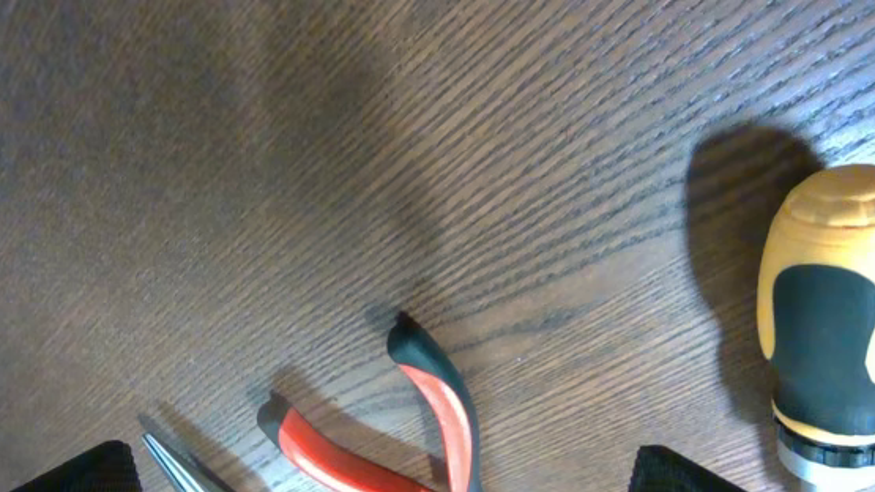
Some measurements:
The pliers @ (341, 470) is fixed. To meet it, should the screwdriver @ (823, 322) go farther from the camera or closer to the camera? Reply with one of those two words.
farther
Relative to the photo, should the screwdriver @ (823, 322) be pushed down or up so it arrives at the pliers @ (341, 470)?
down
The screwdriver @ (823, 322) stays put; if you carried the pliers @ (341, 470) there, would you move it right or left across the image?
right
